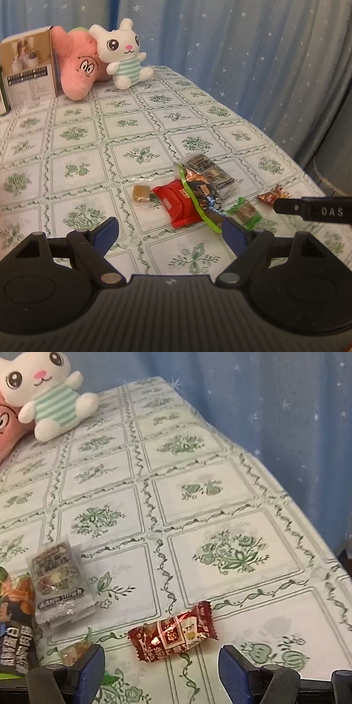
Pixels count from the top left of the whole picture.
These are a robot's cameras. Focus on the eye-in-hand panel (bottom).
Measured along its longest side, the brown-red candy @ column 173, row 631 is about 4.9 centimeters.
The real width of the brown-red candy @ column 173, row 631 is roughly 2.3 centimeters.
